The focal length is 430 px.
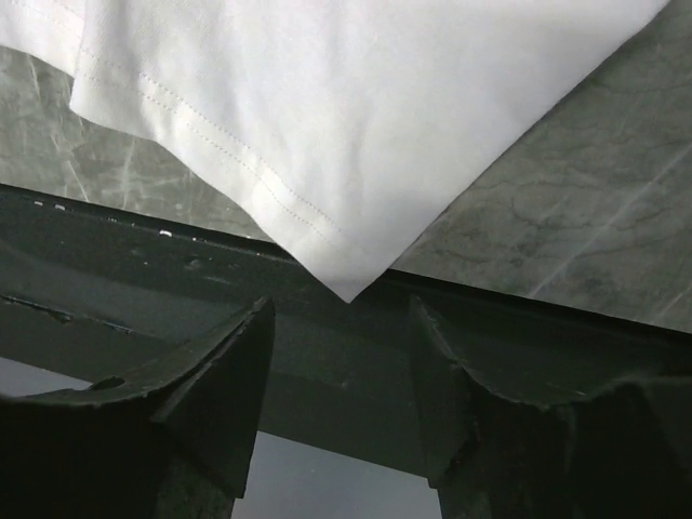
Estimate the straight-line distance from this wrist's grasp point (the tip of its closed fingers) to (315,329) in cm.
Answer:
3.8

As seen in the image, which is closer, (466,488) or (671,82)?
(466,488)

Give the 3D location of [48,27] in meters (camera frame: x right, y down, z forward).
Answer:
(-0.102, -0.076, 0.139)

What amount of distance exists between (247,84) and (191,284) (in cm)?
9.4

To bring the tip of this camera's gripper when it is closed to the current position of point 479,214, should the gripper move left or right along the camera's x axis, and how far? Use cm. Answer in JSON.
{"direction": "right", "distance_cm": 4.6}

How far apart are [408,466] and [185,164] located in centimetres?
17.7

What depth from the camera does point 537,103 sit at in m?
0.117

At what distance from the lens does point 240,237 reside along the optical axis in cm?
17.0

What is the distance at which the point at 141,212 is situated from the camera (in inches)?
6.92

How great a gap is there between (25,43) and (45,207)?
7.0 cm

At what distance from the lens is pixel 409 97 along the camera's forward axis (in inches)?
4.92

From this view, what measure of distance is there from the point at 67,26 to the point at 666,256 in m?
0.206

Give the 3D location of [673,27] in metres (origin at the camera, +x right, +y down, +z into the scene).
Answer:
(0.077, -0.056, 0.102)

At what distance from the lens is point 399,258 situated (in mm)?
156

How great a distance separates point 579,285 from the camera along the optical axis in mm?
144

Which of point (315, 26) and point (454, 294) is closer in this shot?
point (315, 26)

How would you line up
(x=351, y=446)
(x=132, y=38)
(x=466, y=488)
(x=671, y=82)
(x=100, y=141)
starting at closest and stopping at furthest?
1. (x=466, y=488)
2. (x=671, y=82)
3. (x=132, y=38)
4. (x=100, y=141)
5. (x=351, y=446)

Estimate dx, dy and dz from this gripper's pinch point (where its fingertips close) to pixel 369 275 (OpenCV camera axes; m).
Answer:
(0.011, -0.012, 0.010)

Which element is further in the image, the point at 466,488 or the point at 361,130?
the point at 361,130

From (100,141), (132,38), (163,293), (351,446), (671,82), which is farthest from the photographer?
(351,446)

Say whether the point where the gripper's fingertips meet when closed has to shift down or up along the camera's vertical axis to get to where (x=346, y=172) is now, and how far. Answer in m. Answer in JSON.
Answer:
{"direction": "up", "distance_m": 0.047}

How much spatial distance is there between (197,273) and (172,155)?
52mm

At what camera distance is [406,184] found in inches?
5.48

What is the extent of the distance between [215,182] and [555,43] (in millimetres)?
116

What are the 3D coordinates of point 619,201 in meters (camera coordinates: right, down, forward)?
(0.079, -0.017, 0.126)

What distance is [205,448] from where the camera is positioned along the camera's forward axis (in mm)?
83

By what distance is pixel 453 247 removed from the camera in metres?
0.148
